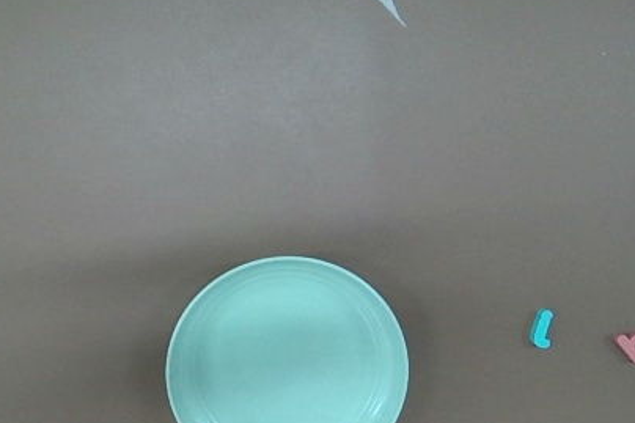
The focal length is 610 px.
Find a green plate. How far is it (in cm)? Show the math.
Pixel: (286, 360)
Endpoints: (167, 371), (407, 371)
Span in pixels = 407 - 167 = 240 px
Actual span ~ 19.6 cm
Depth = focal length * actual span / span in pixels = 610 * 19.6 / 240 = 49.8 cm
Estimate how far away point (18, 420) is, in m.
0.531
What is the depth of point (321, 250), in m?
0.505
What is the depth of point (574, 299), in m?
0.510
